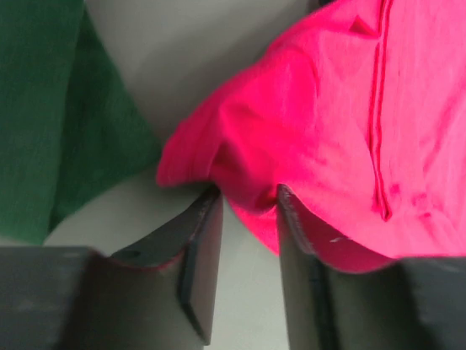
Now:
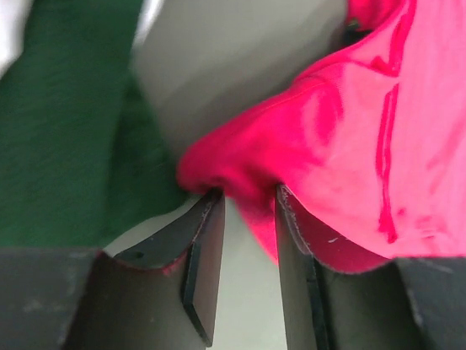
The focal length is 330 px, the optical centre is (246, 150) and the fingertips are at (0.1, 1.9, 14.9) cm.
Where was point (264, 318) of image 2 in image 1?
[261, 307]
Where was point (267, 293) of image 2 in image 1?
[264, 283]
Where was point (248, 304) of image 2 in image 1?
[243, 294]
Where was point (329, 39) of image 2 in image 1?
[307, 3]
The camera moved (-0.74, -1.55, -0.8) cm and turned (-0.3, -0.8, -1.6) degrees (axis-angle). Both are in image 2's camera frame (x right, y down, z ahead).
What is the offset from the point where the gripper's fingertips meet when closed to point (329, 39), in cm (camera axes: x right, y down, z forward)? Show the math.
Match in image 1: (307, 3)
Lens distortion: small
Without the rotation = (307, 3) rotated by (0.3, 0.8, 1.6) degrees = (316, 2)
Disparity in y = 2 - 39 = -37 px
Pixels from centre = 2 - 150 = -148 px
Depth = (focal length · move down - pixels from centre · move ahead) / disparity = (330 · (-1.55) - (-148) · (-0.8)) / (-37) = (-511.5 - 118.4) / (-37) = -629.9 / (-37) = 17.0 cm
Right of the camera = (x - centre x) · depth / focal length = (329 - 246) · 17.0 / 330 = 4.3 cm
Down from the camera = (y - centre y) · depth / focal length = (39 - 150) · 17.0 / 330 = -5.7 cm
Offset = (right, down, depth) - fingertips = (4.3, -5.7, 17.0) - (0.1, 1.9, 14.9) = (4.2, -7.6, 2.1) cm
Between the fingers? no
